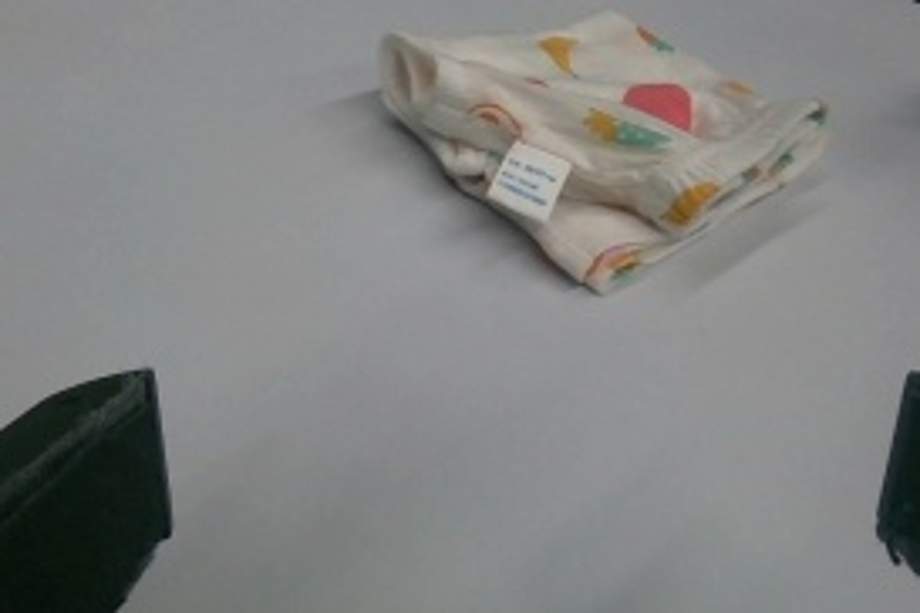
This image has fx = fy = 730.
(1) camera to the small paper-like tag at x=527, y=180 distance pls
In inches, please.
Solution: 9.1
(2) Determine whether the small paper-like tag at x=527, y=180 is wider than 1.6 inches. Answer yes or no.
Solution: No
